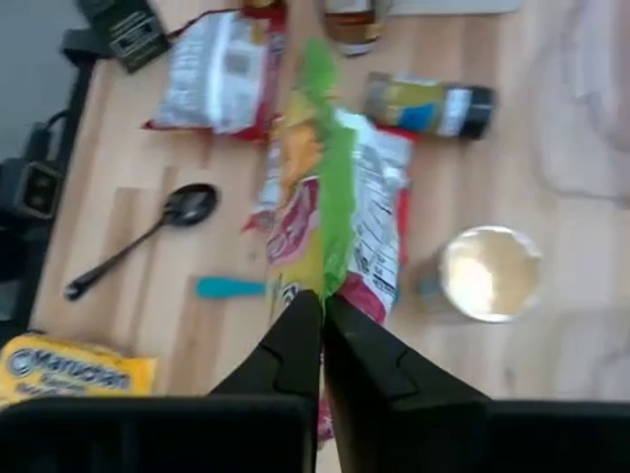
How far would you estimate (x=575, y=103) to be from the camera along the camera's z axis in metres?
0.401

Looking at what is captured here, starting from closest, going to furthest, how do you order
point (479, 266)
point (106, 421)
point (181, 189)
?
point (106, 421) → point (479, 266) → point (181, 189)

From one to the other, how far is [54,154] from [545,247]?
1.519 feet

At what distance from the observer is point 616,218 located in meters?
0.377

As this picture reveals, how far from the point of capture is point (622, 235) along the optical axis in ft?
1.228

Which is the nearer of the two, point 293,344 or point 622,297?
point 293,344

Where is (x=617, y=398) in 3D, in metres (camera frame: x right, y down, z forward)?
(0.234, 0.126, 0.348)

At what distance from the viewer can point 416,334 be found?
0.362 m

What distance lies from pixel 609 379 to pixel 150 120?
17.24 inches

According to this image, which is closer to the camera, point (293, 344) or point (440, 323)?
point (293, 344)

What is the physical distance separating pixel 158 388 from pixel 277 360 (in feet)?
1.100

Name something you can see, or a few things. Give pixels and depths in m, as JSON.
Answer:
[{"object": "teal spoon", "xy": [230, 288], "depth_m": 0.367}, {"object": "small cup", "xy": [490, 273], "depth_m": 0.261}]

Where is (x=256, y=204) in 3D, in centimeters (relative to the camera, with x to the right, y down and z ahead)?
(-5.4, -2.9, 38.9)

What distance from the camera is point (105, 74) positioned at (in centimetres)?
42.7

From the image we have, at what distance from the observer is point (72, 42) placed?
1.404 feet

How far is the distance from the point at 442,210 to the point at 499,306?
0.142m

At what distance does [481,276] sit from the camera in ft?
0.858

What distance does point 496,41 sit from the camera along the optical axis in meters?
0.418
